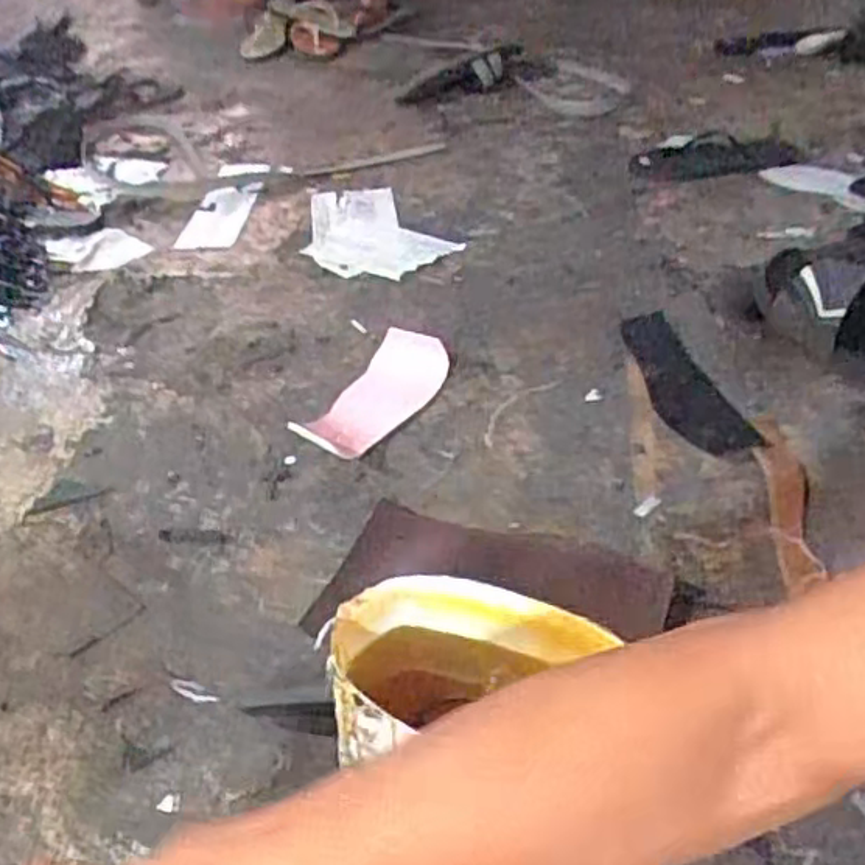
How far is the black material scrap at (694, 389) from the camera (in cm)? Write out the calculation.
Endpoints: (623, 319), (732, 454)
Physical size: about 19.2 cm
Apparent size = sqrt((732 - 623)^2 + (454 - 319)^2) = 174 px
Focal length: about 900 px
Distance = focal length * physical size / apparent size = 900 * 19.2 / 174 = 99.3 cm
